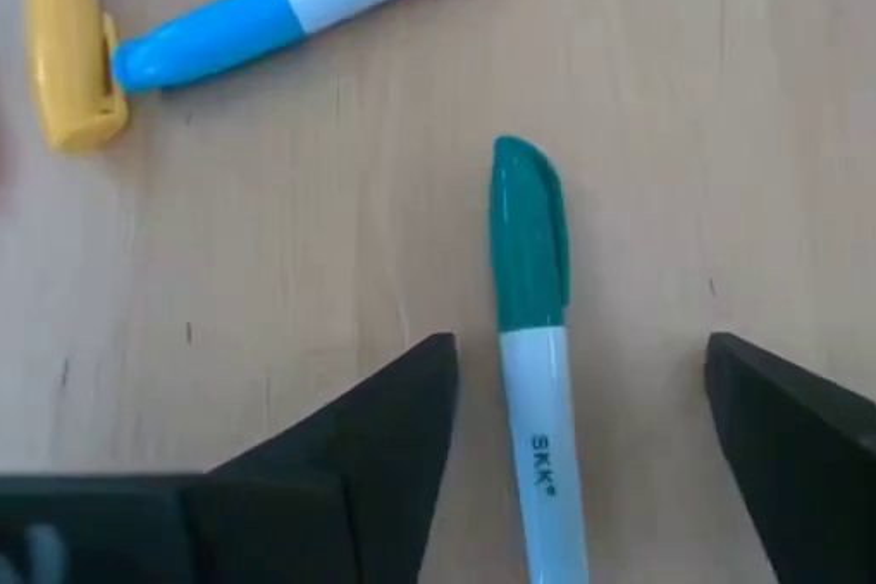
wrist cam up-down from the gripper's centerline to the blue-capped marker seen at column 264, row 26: up 6.2 cm
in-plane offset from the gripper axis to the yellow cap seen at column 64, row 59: left 10.0 cm; up 5.6 cm
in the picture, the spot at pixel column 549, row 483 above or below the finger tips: below
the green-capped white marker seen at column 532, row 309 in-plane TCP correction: left 0.8 cm; up 1.5 cm
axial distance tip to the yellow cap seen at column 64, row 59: 2.1 cm
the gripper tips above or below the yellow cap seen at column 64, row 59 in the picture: below
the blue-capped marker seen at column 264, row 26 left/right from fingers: left 6.1 cm
